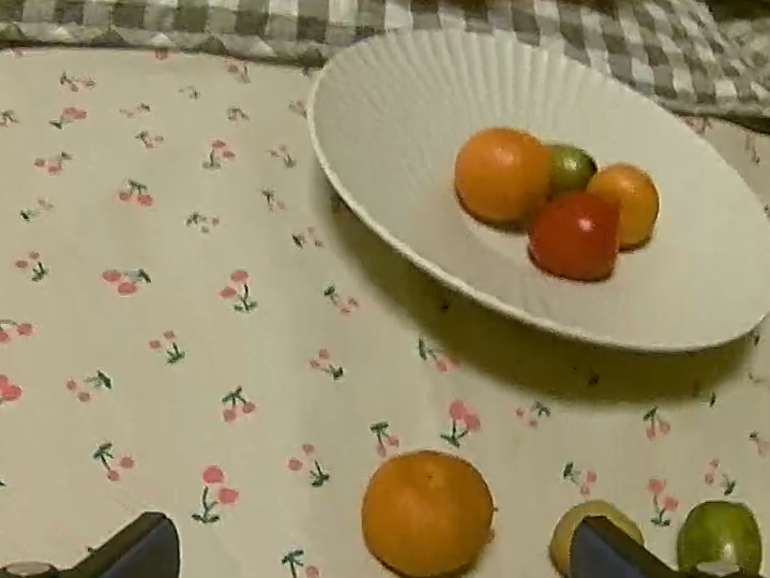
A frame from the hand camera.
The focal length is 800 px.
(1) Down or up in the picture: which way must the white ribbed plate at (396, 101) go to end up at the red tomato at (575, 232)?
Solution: Down.
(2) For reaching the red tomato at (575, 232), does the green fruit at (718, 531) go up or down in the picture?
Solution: Up.
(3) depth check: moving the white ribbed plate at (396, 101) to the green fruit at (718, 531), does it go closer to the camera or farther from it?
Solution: Closer.
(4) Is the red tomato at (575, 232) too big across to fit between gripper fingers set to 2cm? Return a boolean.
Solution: True
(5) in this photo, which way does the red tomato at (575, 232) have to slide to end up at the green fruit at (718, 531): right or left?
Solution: Right.
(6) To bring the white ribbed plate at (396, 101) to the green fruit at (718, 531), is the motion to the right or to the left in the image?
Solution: Right.
